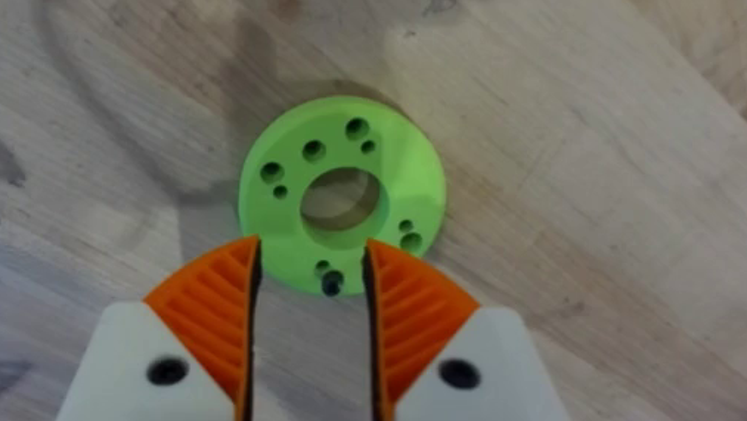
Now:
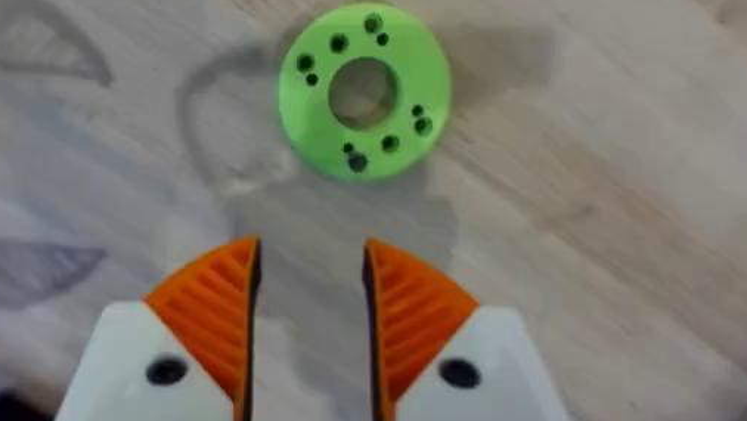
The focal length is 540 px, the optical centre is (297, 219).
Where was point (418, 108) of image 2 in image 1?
[406, 223]
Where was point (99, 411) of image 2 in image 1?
on the gripper
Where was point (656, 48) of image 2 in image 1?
[674, 144]
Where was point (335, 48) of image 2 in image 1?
[310, 155]
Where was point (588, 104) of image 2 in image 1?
[592, 203]
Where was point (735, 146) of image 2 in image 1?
[738, 244]
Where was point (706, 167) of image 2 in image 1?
[704, 265]
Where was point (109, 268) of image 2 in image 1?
[38, 379]
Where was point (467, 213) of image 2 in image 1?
hidden
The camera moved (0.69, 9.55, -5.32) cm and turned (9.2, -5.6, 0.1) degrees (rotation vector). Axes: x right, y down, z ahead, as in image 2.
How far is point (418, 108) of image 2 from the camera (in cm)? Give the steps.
Match in image 1: (406, 223)
Lens distortion: small
With the camera's turn undone = (406, 223) rotated by (-9.2, 5.6, -0.1) degrees = (464, 312)
Parallax in y = 312 − 108 = 204 px
Pixels from centre = 312 − 219 = 93 px
Depth = (focal length × move down − pixels from centre × move ahead) ÷ parallax = (540 × 9.55 − 93 × (-5.32)) ÷ 204 = (5157 − (-494.76)) ÷ 204 = 5651.76 ÷ 204 = 27.7 cm
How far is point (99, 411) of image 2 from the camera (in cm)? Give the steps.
Match in image 1: it moves with the camera, so can't triangulate
Depth ≈ 10.4 cm
